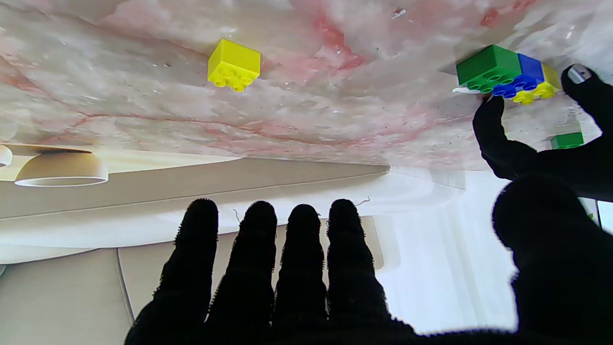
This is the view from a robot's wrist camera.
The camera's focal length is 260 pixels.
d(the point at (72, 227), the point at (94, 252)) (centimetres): 5
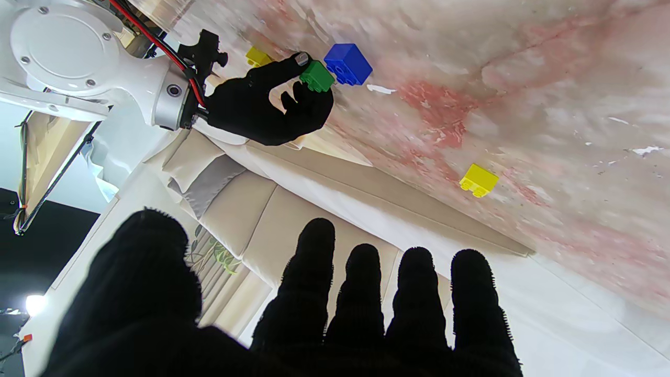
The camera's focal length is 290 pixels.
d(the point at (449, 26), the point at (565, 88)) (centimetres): 7
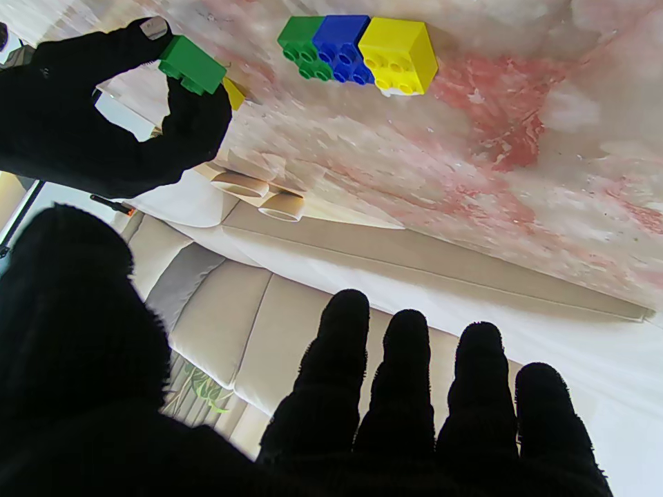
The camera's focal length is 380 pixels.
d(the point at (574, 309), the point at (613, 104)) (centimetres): 36
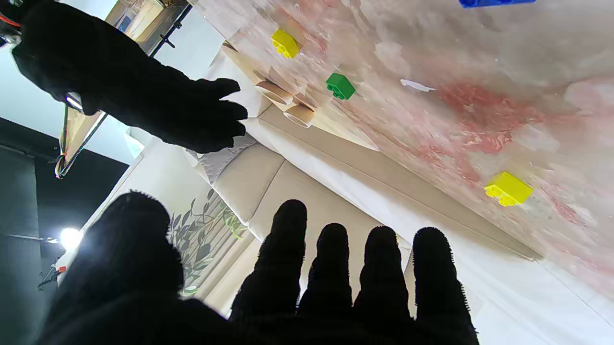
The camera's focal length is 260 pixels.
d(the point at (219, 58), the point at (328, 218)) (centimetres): 87
